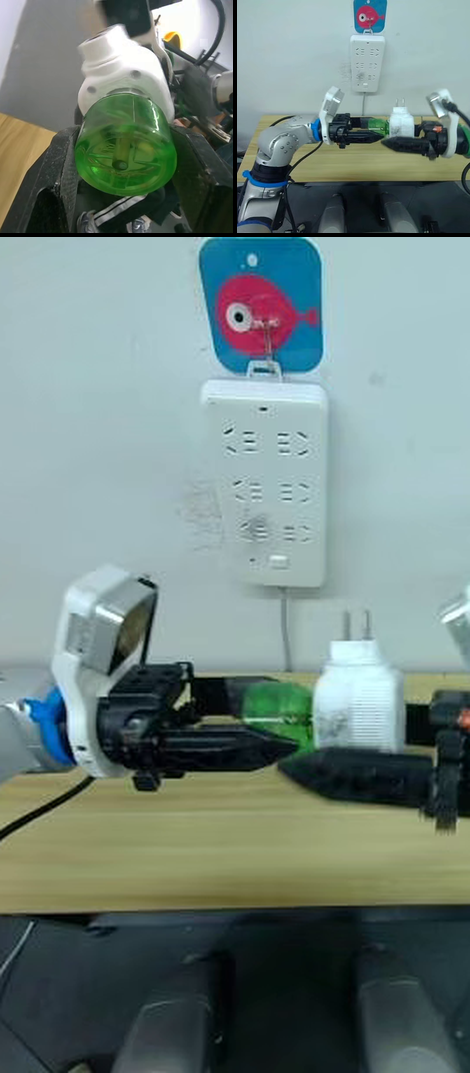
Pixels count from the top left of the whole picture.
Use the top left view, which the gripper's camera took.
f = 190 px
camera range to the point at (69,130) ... 89mm
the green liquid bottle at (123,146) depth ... 80mm
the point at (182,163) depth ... 79mm
